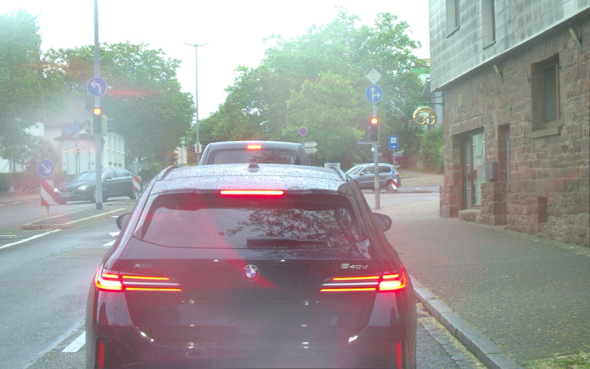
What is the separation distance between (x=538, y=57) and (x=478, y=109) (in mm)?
4920

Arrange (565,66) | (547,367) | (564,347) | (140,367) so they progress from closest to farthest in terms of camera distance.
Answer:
(140,367) < (547,367) < (564,347) < (565,66)

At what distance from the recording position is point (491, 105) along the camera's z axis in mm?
22722

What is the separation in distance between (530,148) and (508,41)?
7.00 ft

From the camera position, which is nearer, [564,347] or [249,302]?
[249,302]

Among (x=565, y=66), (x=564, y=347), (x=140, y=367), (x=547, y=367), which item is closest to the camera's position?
(x=140, y=367)

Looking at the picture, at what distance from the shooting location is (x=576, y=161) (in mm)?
17086

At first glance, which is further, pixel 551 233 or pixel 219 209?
pixel 551 233

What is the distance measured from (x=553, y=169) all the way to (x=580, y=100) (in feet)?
6.39

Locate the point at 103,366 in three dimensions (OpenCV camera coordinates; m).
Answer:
(-0.95, 0.93, 5.30)

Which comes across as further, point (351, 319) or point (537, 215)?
point (537, 215)

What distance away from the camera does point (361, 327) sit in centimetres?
534

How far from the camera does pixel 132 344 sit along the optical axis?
532 centimetres

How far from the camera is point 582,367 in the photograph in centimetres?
732

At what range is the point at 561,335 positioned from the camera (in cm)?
868

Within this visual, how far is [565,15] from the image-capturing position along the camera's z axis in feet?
54.4

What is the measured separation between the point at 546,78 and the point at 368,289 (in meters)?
14.4

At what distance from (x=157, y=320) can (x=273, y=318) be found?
1.91 feet

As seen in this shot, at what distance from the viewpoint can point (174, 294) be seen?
536cm

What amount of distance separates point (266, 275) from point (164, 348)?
2.06ft

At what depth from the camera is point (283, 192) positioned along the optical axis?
5312 millimetres

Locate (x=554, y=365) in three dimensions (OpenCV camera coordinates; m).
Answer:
(1.88, 1.31, 7.54)

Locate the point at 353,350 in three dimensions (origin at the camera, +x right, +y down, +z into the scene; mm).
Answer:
(302, 837, 5235)
